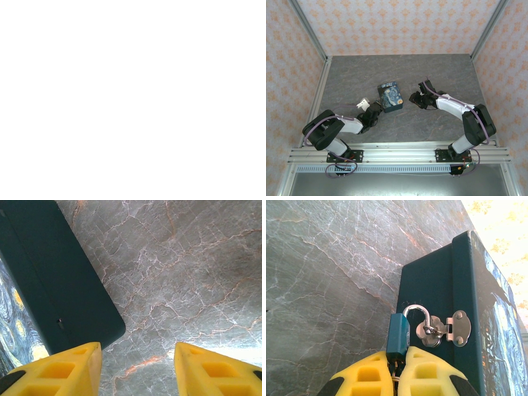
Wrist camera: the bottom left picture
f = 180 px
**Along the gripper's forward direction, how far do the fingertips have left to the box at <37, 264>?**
6.7 cm.

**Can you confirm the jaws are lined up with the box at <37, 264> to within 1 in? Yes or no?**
No.

